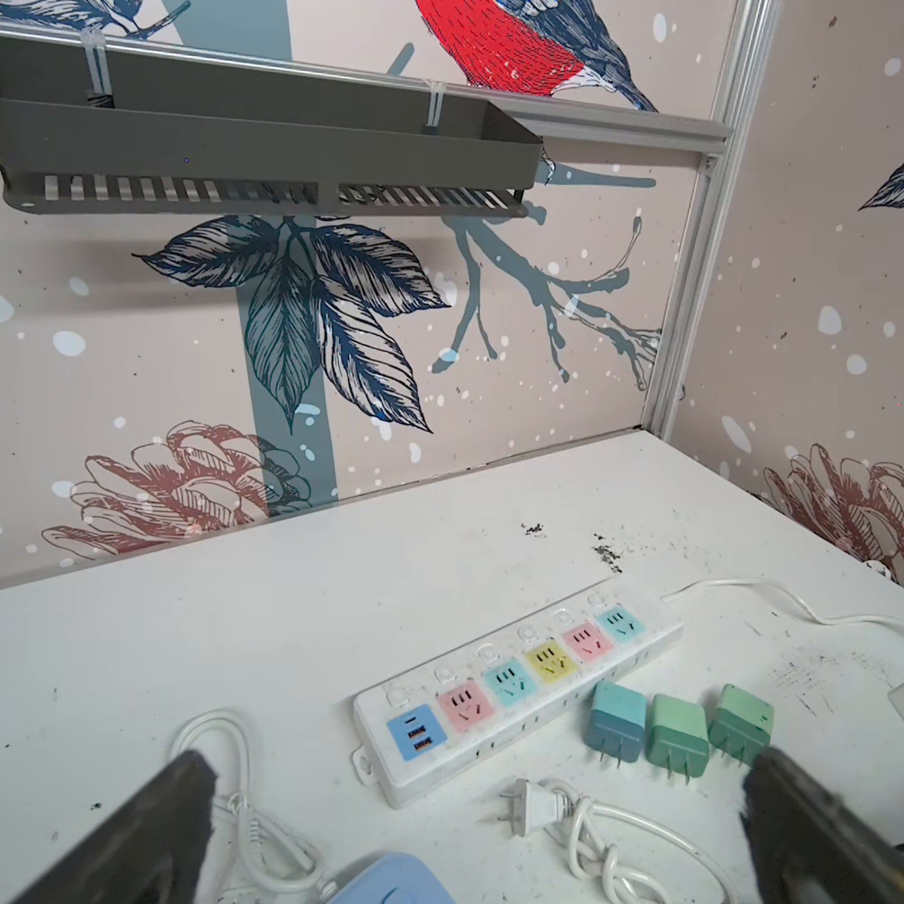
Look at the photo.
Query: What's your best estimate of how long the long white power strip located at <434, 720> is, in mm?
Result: 306 mm
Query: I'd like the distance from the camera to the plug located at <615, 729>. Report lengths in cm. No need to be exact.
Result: 41 cm
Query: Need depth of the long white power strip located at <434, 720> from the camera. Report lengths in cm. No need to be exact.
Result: 40 cm
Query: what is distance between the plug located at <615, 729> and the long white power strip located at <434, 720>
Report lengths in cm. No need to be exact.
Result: 14 cm
